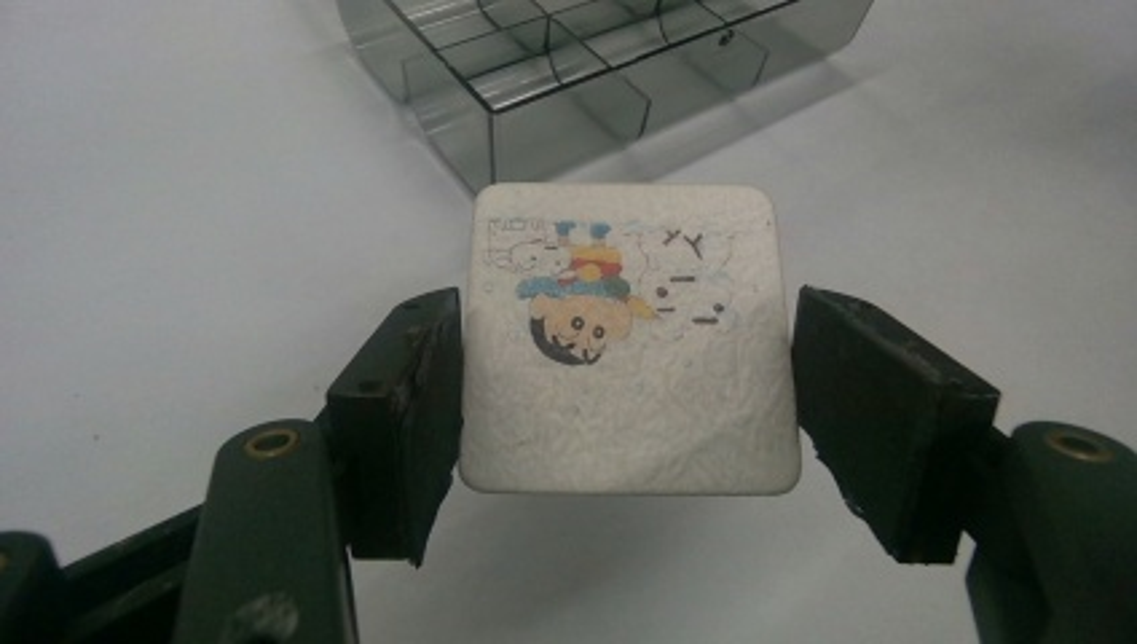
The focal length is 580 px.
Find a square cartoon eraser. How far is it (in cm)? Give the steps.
Position in the image: (628, 385)
Endpoints: (465, 339), (787, 339)
Apparent size = 787 - 465 = 322 px
Actual size: about 5.1 cm
Depth = focal length * actual size / apparent size = 580 * 5.1 / 322 = 9.2 cm
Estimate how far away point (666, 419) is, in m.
0.09
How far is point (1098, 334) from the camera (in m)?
0.19
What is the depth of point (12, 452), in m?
0.14
